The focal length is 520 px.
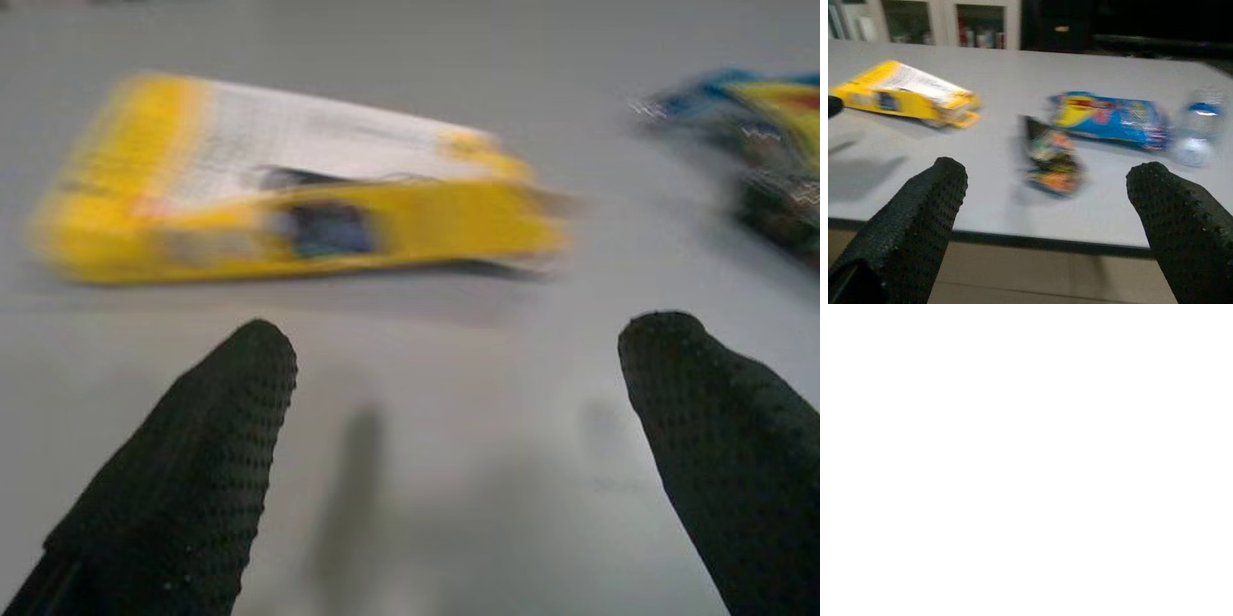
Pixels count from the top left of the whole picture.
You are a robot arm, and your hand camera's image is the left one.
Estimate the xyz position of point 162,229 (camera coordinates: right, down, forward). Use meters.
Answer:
(-0.100, -0.032, 0.204)

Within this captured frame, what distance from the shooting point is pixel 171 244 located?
0.679 ft

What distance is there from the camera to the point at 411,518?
0.509ft

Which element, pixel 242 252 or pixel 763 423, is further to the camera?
pixel 242 252

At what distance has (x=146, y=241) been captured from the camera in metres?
0.204

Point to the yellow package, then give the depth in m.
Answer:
[297, 193], 0.203 m

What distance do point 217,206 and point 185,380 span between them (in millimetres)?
152

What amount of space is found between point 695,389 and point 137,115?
27.4cm

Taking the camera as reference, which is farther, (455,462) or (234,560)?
(455,462)

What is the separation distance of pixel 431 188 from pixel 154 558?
0.169m

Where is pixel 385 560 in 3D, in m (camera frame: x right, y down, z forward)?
(-0.008, 0.070, 0.147)

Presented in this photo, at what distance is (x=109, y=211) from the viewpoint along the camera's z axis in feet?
0.685

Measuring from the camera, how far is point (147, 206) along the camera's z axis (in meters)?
0.214

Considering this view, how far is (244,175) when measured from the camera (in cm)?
24.3

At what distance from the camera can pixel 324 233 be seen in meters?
0.211

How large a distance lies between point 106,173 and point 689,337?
0.776 ft

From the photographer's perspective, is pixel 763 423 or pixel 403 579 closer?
pixel 763 423

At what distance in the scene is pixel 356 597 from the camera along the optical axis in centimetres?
14.0
